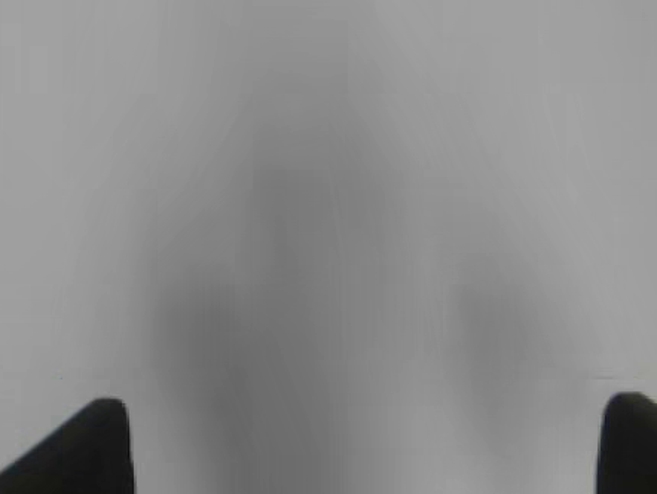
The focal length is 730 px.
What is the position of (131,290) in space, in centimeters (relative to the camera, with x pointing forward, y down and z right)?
(27.3, 1.6, -7.3)

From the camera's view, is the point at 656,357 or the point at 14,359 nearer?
the point at 656,357

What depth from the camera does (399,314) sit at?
24.8 centimetres

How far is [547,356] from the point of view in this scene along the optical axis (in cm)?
23.4

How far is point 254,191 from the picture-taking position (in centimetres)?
26.9

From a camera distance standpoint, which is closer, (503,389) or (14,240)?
(503,389)

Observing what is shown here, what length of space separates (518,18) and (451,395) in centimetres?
13.3

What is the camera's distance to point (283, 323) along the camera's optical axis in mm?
257

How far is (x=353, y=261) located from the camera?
25.6 centimetres

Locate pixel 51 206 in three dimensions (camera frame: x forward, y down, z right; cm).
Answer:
(28.8, -1.6, -10.7)

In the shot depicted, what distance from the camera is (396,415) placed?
24.2cm

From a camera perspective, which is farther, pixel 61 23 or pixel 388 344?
pixel 61 23

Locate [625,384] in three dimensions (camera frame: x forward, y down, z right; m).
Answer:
(0.227, 0.043, 0.092)

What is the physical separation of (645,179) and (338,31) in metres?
0.122

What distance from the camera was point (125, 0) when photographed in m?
0.299

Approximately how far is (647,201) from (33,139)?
0.231m

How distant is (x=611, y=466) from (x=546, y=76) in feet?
0.554

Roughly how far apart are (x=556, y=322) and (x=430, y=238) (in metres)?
0.050

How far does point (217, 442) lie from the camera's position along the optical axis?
255mm

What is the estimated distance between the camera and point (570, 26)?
25.2cm

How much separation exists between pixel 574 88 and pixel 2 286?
22.3cm
